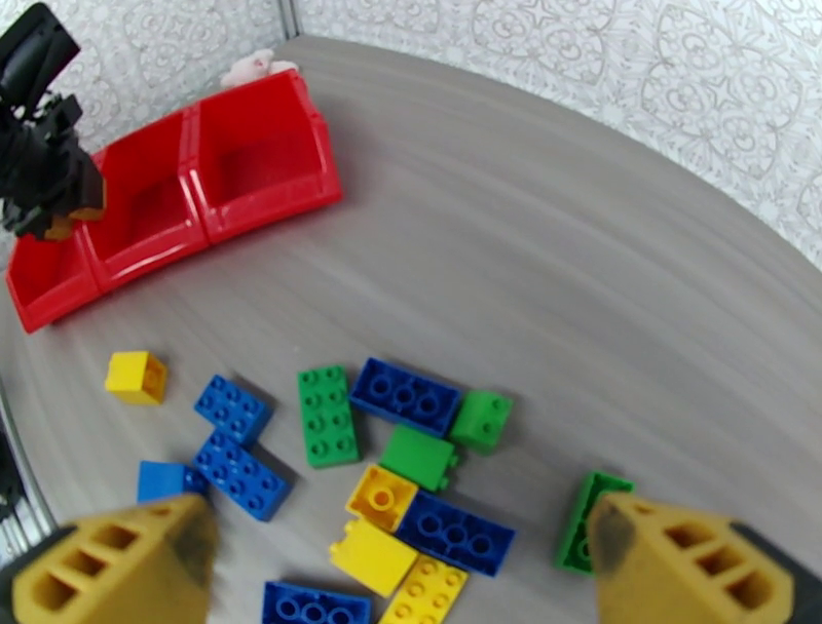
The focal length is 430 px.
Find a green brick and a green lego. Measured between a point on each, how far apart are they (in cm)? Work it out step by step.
Green brick: pixel (329, 434), depth ≈ 25.7 cm
Green lego: pixel (417, 456), depth ≈ 25.1 cm
Gap in the image plane ≈ 5.6 cm
Depth gap = 25.7 - 25.1 = 0.6 cm
Straight-line distance = sqrt(gap in the image plane^2 + depth gap^2) = sqrt(5.6^2 + 0.6^2) = 5.6 cm
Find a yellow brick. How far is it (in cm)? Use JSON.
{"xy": [369, 555], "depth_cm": 20.6}
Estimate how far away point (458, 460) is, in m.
0.263
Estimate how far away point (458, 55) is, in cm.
53.8
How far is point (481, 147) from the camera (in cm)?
42.2
